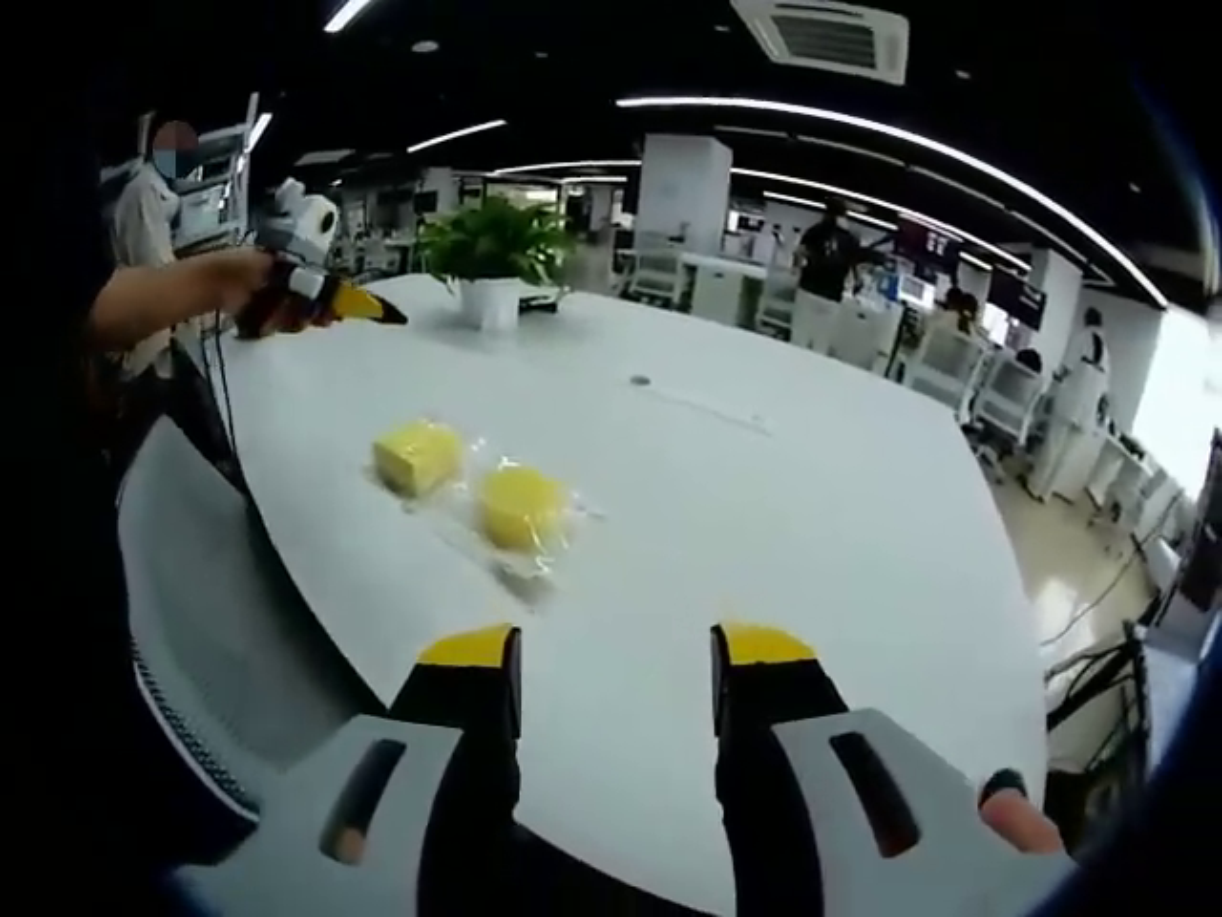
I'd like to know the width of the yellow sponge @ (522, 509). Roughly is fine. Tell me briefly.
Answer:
That'd be about 3 inches.
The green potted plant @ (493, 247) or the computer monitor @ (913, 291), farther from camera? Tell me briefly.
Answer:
That's the computer monitor.
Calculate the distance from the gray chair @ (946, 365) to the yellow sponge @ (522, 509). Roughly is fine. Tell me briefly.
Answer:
Around 99 inches, point to point.
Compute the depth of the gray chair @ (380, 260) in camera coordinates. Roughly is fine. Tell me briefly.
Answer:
Depth: 184 inches.
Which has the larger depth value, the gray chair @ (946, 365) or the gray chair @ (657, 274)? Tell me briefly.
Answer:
Probably the gray chair @ (657, 274).
